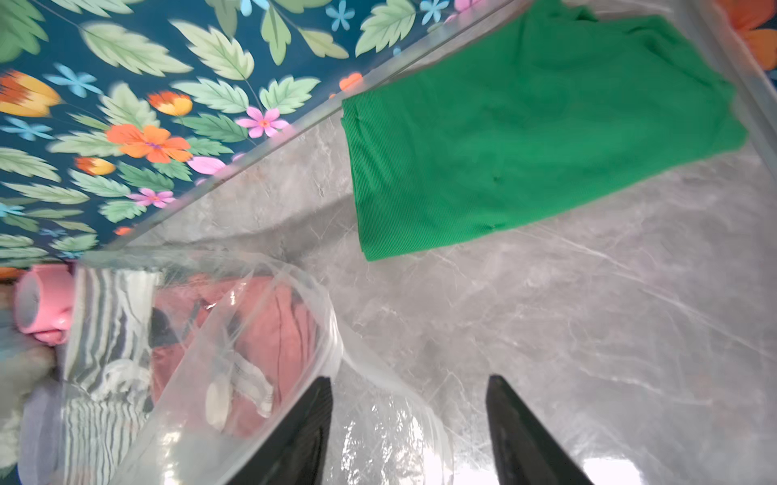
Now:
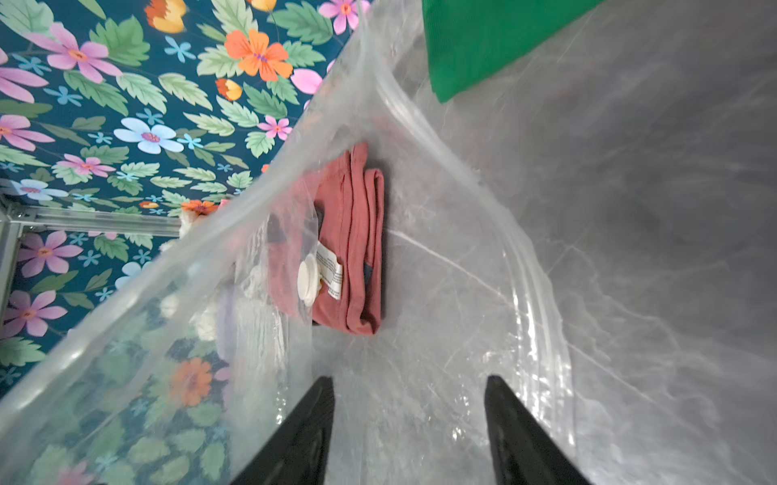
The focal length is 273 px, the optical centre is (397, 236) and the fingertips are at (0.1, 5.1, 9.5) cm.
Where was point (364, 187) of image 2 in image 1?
[294, 318]
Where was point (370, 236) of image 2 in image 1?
[303, 361]
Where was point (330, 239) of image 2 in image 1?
[252, 353]
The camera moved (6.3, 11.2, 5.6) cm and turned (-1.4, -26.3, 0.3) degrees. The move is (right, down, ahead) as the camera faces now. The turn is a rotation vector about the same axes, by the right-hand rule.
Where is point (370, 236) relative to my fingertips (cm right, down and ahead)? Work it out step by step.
Same point in image 1: (303, 361)
Lens distortion: small, but non-square pixels can throw off triangulation
Depth: about 26.3 cm
Right of the camera = (x - centre x) * depth / focal length = (370 - 397) * 26.3 / 273 = -2.6 cm
Down from the camera = (y - centre y) * depth / focal length = (236 - 236) * 26.3 / 273 = 0.0 cm
Offset = (right, down, depth) - fingertips = (-2.6, 0.0, 26.3) - (0.1, 5.1, 9.5) = (-2.7, -5.1, 16.8) cm
If I closed now, would that point be between the fingertips? no
